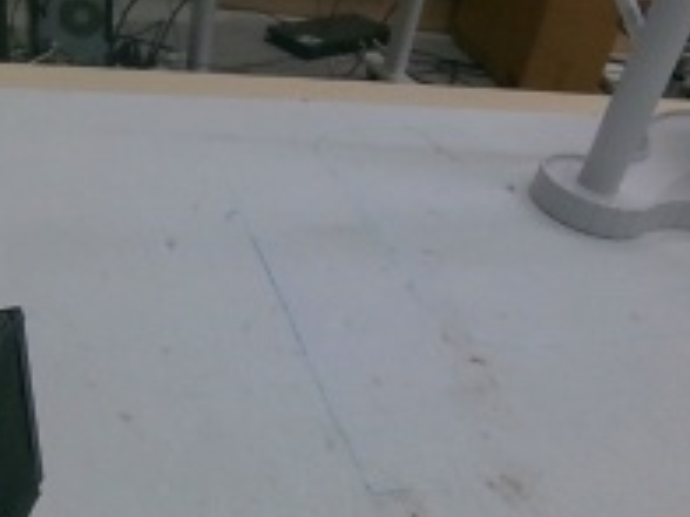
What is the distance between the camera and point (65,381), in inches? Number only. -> 8.7
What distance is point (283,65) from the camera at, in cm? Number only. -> 224.2
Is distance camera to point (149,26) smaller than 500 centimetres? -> yes
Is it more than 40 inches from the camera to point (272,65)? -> yes
